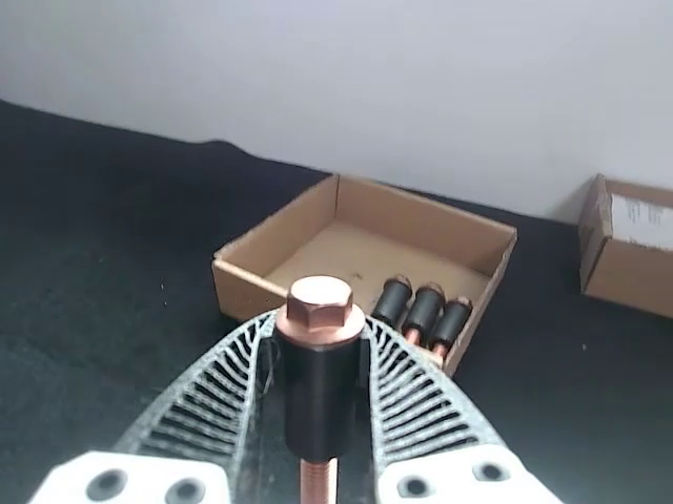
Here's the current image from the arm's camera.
- which one closer to camera, pixel (305, 51) or pixel (176, 139)?
= pixel (305, 51)
- What's the distance from my viewpoint to the plain white wall at (421, 84)? I need it in cm. Digits only.
= 43
- What is the direct line distance between the plain white wall at (421, 84) and pixel (382, 132)? I need it in cm. Digits only.
= 6
- For this image, determine the depth of pixel (660, 29). I need it in cm. Digits only.
= 34
